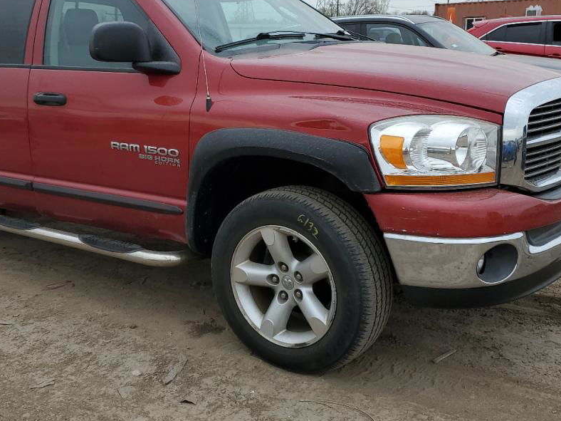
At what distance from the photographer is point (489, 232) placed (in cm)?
267

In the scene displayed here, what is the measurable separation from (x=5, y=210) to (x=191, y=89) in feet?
5.98

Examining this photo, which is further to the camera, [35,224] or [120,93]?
[35,224]

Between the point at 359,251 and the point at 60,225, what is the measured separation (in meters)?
3.15

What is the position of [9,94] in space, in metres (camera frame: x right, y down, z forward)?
(-1.58, -0.68, 3.85)

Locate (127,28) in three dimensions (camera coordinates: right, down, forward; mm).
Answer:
(-719, -857, 3132)

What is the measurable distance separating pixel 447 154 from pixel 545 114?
0.58 m

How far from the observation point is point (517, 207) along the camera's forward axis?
8.99 ft

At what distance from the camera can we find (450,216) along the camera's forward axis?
8.68 ft

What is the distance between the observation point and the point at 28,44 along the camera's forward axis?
3.85 metres

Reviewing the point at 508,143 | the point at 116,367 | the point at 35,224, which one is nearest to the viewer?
the point at 508,143

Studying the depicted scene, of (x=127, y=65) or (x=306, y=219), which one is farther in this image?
(x=127, y=65)

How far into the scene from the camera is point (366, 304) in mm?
2828

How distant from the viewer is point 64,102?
3612mm

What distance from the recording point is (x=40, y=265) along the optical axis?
4621 mm

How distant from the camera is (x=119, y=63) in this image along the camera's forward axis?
3.44 metres

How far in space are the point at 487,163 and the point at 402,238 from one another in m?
0.43

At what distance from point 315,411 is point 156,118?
1.54 m

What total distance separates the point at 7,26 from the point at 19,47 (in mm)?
215

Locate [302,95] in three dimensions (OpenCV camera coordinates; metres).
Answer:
(0.09, -0.50, 2.94)

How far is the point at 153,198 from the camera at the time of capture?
3420mm

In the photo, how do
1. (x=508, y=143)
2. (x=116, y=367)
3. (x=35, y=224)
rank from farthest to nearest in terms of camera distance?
(x=35, y=224)
(x=116, y=367)
(x=508, y=143)

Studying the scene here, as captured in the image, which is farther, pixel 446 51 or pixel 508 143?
pixel 446 51
